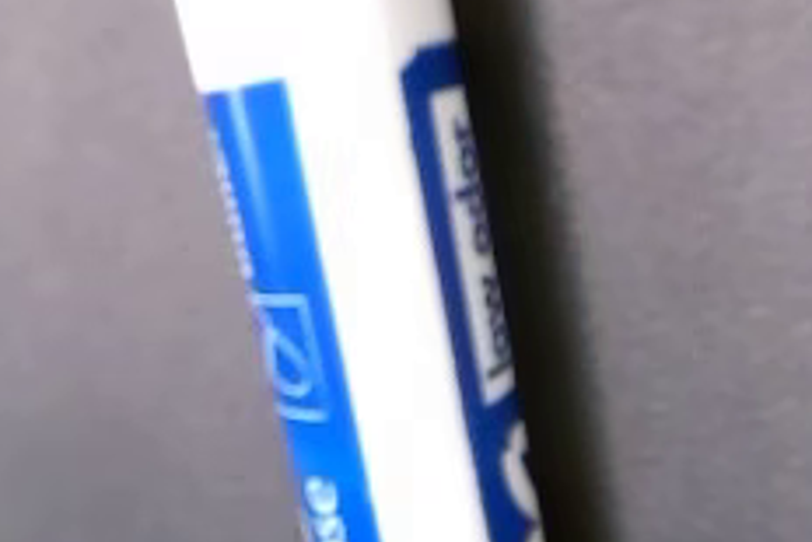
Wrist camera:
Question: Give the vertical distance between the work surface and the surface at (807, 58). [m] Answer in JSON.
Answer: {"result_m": 0.000}

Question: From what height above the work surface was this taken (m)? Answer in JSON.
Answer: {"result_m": 0.074}

